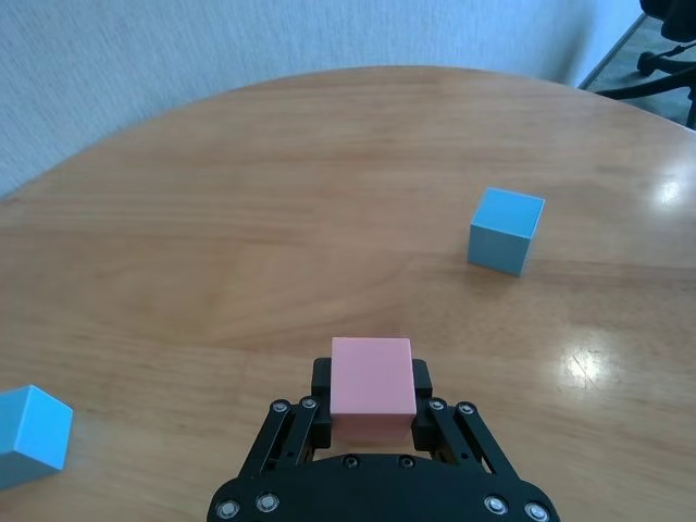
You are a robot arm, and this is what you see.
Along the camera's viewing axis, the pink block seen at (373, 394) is fifteen centimetres out.
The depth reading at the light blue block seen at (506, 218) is twenty-two centimetres.
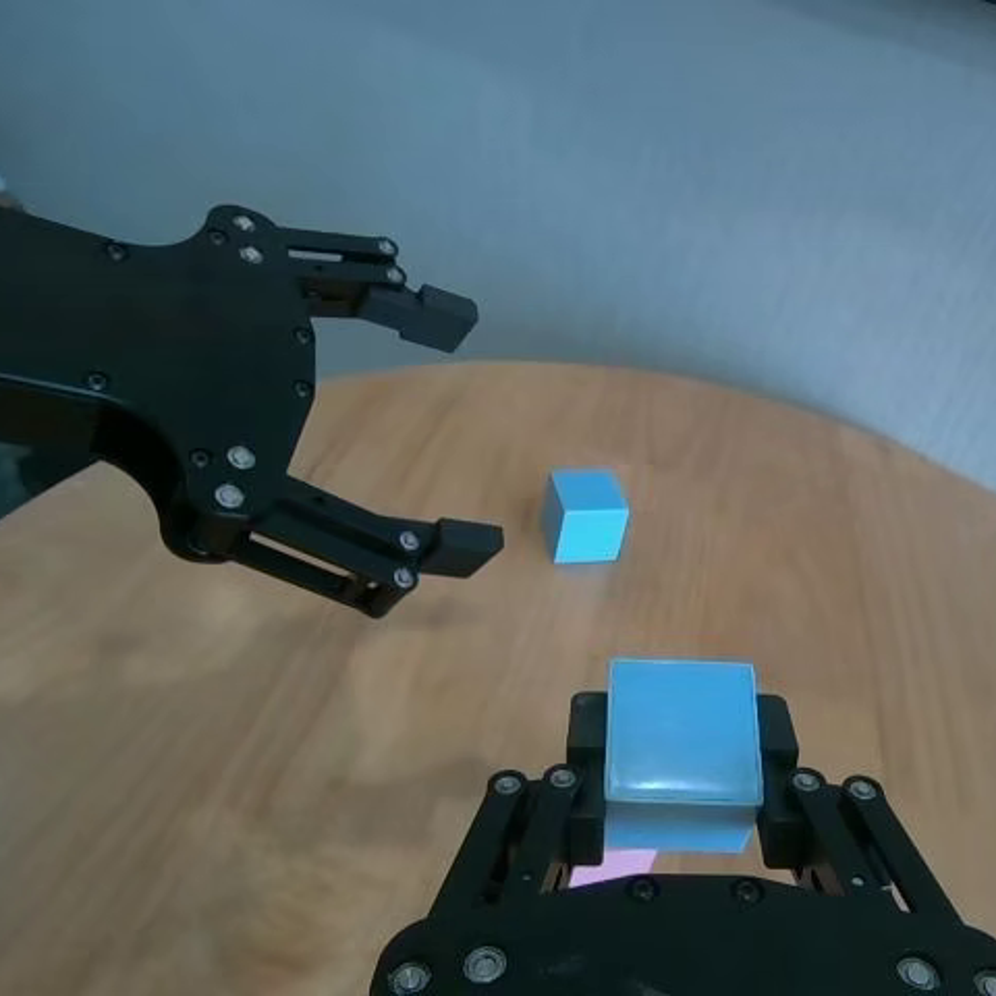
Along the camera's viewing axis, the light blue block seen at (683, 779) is fourteen centimetres out.
